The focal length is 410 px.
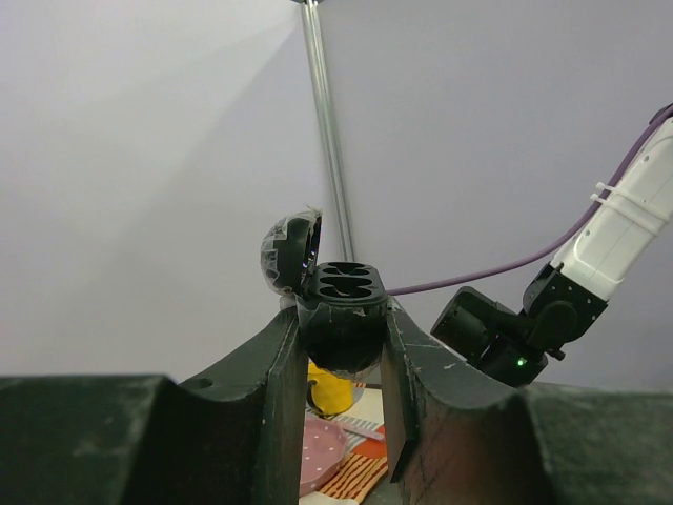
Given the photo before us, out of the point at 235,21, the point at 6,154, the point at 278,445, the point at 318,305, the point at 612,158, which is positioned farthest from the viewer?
the point at 235,21

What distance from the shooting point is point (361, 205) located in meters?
1.067

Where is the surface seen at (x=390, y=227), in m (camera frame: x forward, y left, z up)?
(1.017, -0.120, 0.063)

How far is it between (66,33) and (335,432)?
774 mm

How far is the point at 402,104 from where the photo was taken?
939mm

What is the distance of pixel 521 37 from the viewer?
2.467 feet

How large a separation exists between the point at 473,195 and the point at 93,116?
2.368ft

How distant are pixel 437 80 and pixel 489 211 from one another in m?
0.301

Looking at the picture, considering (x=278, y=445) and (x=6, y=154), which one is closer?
(x=278, y=445)

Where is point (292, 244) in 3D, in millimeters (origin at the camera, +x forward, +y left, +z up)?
(108, 13, 2)

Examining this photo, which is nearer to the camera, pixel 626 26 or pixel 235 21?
pixel 626 26

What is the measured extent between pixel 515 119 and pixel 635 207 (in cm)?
45.5

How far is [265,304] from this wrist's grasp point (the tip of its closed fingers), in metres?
0.787

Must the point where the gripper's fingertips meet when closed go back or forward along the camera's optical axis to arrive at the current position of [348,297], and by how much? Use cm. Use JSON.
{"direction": "back", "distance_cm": 3.4}

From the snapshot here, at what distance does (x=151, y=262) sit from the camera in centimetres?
72.9

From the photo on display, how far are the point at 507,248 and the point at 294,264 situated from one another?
80.5 centimetres

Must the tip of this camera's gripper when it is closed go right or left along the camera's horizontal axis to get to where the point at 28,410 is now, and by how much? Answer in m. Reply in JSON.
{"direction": "left", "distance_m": 0.026}

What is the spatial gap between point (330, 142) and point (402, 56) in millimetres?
272

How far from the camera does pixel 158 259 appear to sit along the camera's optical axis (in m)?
0.738

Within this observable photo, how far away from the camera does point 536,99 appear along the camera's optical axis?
751 mm

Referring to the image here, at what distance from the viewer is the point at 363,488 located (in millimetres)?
534

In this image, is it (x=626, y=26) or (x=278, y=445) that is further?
(x=626, y=26)

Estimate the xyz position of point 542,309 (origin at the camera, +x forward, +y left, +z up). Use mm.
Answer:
(412, -202, -57)

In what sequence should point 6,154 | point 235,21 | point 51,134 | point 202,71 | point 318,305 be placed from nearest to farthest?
point 318,305, point 6,154, point 51,134, point 202,71, point 235,21

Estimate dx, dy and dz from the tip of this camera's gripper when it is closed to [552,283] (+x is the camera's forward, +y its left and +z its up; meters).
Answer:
(0.260, -0.210, -0.011)

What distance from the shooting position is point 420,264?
97.9 cm

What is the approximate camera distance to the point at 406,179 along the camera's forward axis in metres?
0.964
